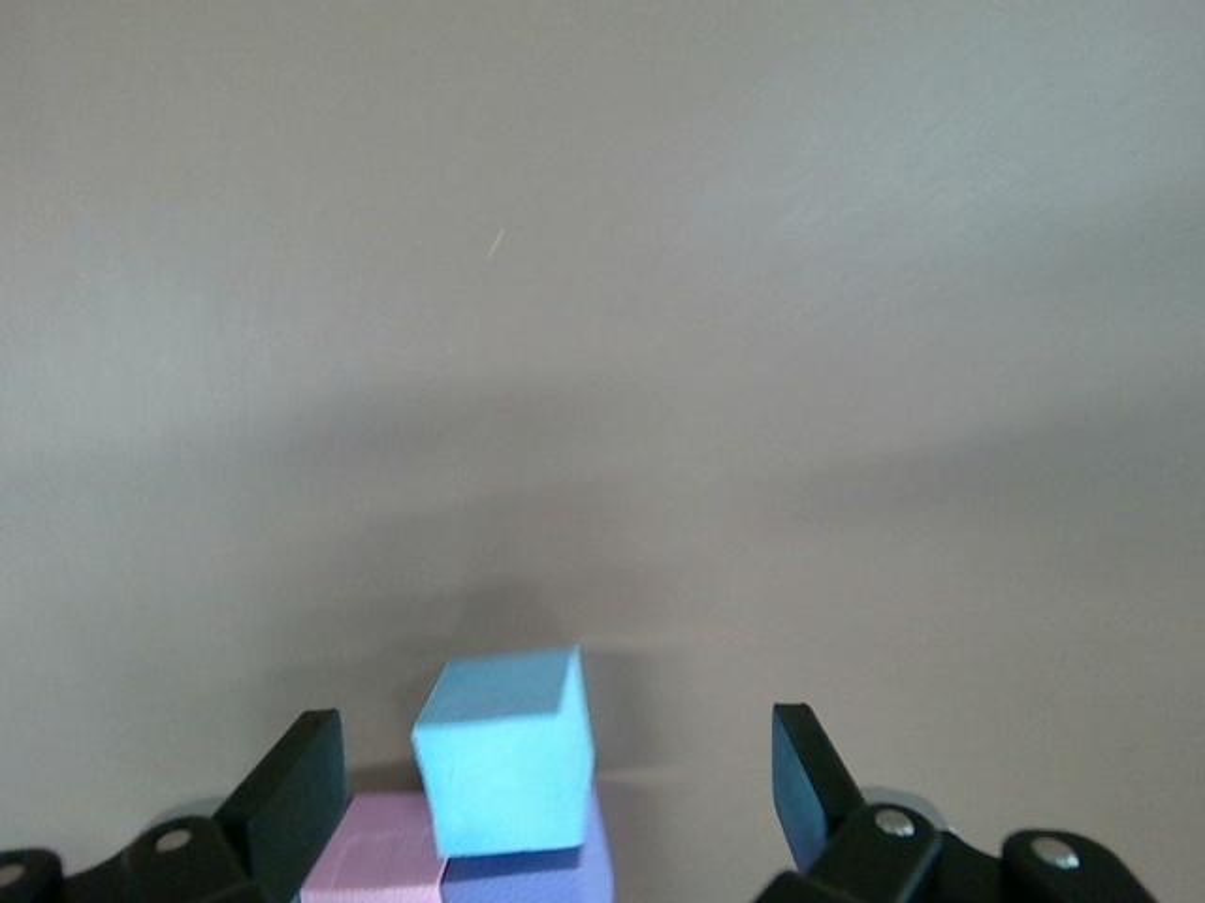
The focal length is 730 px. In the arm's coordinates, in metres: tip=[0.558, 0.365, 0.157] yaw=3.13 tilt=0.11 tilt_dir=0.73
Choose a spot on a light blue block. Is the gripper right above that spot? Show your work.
Light blue block: pixel (503, 744)
Spot straight below the gripper: (608, 520)
Gap right in the image ~ -0.037 m
Gap up in the image ~ -0.073 m
Image right, in the arm's axes = (cos(yaw), sin(yaw)) = (cos(3.13), sin(3.13)) = (-1.000, 0.012)
Image up, in the arm's axes = (-sin(yaw), cos(yaw)) = (-0.012, -1.000)
Move = gap right * image right + gap up * image up = -0.037 * (-1.000, 0.012) + (-0.073) * (-0.012, -1.000) = (0.038, 0.073) m
New position = tip + move = (0.558, 0.365) + (0.038, 0.073) = (0.596, 0.438) m
Distance to move = sqrt(0.038**2 + 0.073**2) = 0.082 m
Lined up (within 0.02 m)? 0.082 >= 0.02, so no
